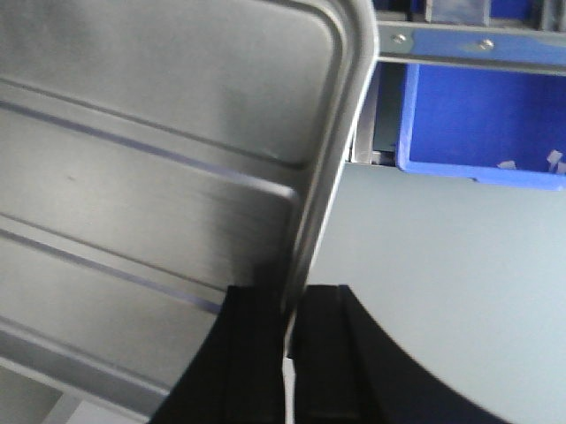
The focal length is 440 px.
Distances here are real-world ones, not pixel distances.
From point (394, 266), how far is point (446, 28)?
745 millimetres

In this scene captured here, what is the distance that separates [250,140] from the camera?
11.8 centimetres

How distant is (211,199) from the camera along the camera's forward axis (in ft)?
0.41

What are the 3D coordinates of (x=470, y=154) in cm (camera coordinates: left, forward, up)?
(-33.8, 78.8, 7.7)

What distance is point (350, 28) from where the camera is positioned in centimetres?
10.3

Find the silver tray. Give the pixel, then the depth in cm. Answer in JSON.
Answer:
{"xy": [159, 133], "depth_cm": 12.4}

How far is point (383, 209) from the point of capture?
3.283 ft

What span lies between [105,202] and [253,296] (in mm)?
59

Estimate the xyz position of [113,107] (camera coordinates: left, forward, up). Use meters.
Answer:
(0.048, 0.125, 0.026)

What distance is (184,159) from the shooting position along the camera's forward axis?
0.407 feet

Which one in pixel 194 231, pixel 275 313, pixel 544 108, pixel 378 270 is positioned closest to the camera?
pixel 275 313

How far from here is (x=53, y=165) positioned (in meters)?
0.13

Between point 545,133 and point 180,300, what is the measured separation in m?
0.80

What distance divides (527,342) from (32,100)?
3.323ft

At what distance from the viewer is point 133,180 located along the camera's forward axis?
5.11 inches

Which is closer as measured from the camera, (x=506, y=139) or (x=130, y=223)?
(x=130, y=223)

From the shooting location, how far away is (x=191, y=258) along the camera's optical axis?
0.13 meters

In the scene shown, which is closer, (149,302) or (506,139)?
(149,302)
